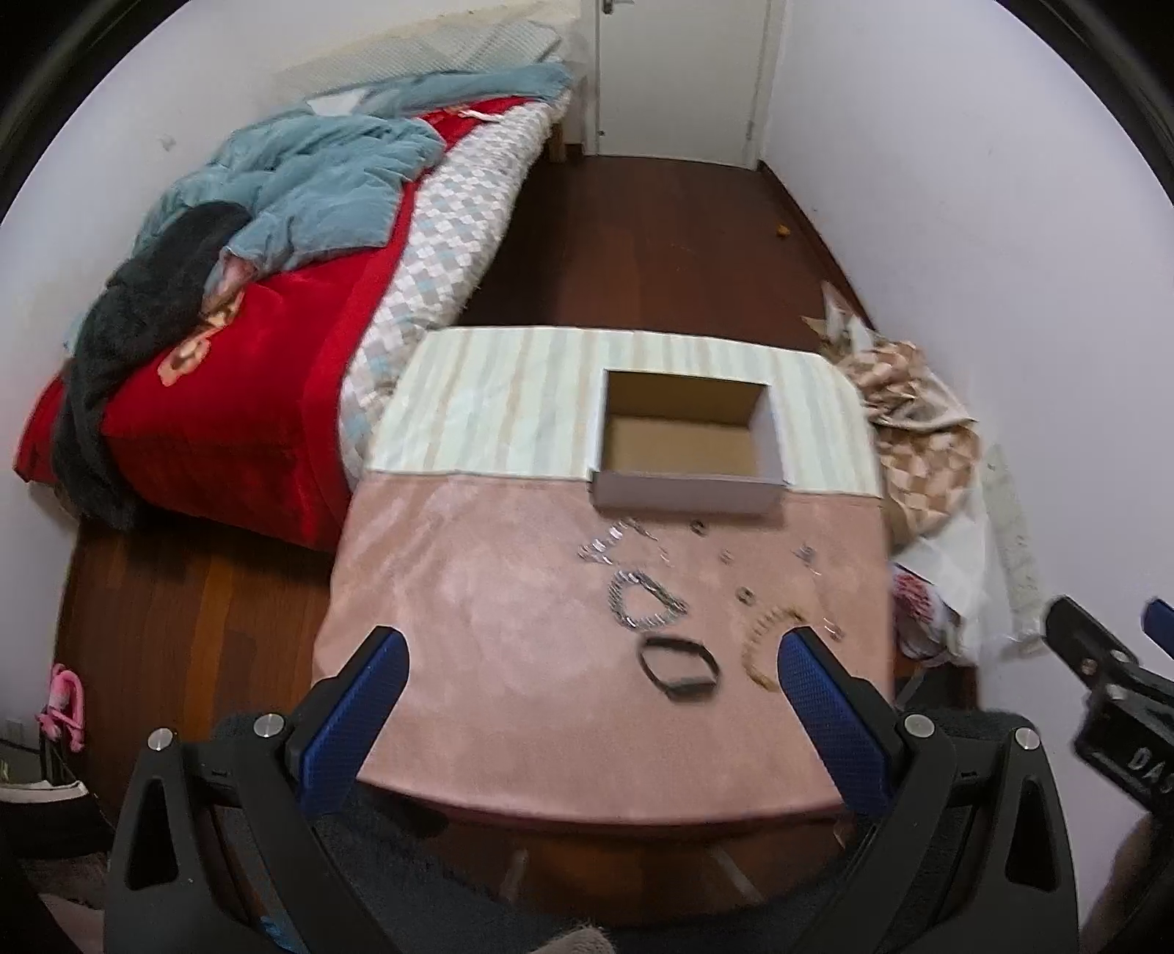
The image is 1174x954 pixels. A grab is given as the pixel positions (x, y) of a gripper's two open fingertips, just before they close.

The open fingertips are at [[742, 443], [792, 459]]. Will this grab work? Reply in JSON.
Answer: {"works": true}

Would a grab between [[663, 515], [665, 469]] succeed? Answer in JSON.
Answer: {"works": true}

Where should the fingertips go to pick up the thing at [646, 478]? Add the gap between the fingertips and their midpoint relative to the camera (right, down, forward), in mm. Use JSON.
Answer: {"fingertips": [[657, 514], [701, 473]], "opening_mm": 61, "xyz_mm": [81, -5, 403]}

